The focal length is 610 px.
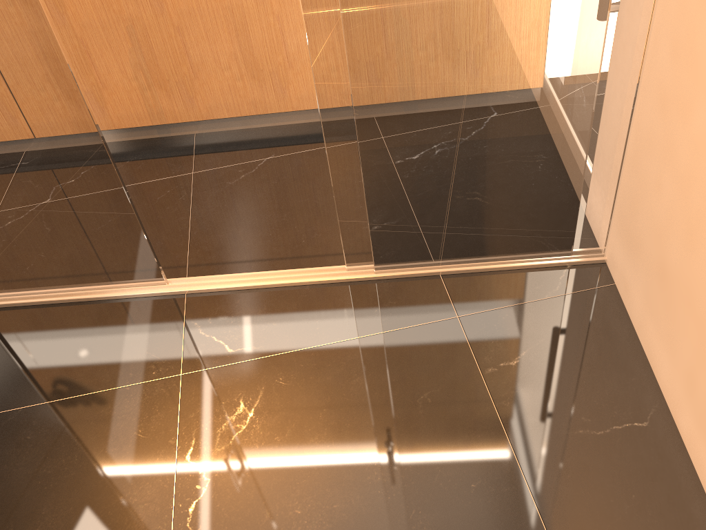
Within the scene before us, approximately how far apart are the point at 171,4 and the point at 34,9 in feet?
4.20

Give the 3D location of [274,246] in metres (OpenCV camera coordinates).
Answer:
(-0.34, -0.08, 2.62)

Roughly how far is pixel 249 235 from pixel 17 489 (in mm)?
1289

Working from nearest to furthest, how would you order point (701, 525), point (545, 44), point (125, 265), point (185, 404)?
point (701, 525) → point (545, 44) → point (185, 404) → point (125, 265)

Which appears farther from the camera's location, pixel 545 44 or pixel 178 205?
pixel 178 205

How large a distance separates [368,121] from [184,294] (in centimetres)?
106

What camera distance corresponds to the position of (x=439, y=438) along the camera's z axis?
184 centimetres

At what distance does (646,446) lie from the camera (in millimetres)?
1742

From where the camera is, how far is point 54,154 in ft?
6.84

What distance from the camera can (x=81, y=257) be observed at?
2397mm

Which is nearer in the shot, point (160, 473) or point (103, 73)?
point (160, 473)

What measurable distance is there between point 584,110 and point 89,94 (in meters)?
2.55

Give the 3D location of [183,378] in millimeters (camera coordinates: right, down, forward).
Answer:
(-593, 396, 2134)

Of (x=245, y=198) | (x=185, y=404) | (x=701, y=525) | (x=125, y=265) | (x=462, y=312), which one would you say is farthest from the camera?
(x=245, y=198)

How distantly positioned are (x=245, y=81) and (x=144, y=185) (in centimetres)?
75

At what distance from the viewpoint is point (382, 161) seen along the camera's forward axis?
2.04 m

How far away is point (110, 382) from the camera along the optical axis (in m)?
2.16

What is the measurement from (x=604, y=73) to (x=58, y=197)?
6.16 ft

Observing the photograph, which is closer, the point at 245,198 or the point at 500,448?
the point at 500,448

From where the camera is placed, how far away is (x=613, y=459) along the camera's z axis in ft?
5.66

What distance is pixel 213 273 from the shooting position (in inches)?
99.8

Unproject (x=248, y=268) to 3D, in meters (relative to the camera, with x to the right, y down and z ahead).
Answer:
(-0.43, 0.02, 2.53)

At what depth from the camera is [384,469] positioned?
1787 millimetres
